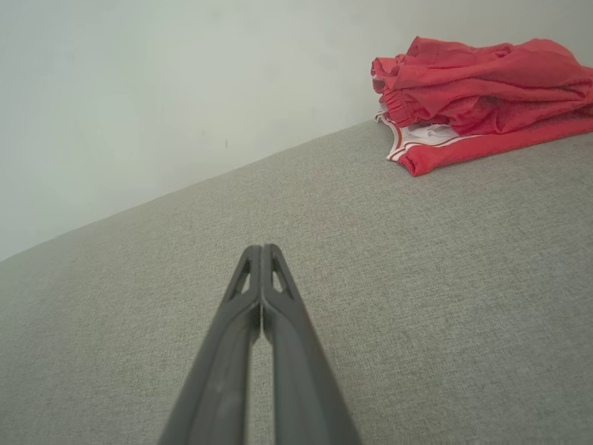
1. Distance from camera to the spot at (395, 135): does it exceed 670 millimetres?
No.
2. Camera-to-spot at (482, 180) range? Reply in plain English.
From where the picture was taken, the spot at (482, 180) is about 254 millimetres away.
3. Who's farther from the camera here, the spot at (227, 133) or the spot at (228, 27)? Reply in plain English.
When the spot at (227, 133) and the spot at (228, 27) are compared by camera distance, the farther is the spot at (227, 133).
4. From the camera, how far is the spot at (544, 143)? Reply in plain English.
In camera coordinates, the spot at (544, 143) has a depth of 270 millimetres.
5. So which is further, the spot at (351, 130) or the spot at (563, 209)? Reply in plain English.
Of the spot at (351, 130) and the spot at (563, 209), the more remote from the camera is the spot at (351, 130).
